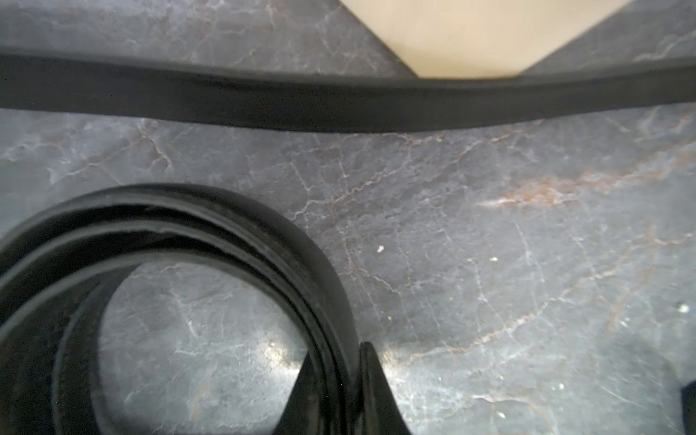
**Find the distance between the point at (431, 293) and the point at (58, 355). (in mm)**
I get 152 mm.

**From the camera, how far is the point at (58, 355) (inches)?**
Roughly 4 in.

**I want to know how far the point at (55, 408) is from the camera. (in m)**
0.10 m, roughly.

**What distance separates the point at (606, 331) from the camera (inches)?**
It's 3 in away.

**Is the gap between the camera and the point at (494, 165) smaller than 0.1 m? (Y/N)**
Y

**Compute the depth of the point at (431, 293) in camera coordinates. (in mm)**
Around 101 mm.

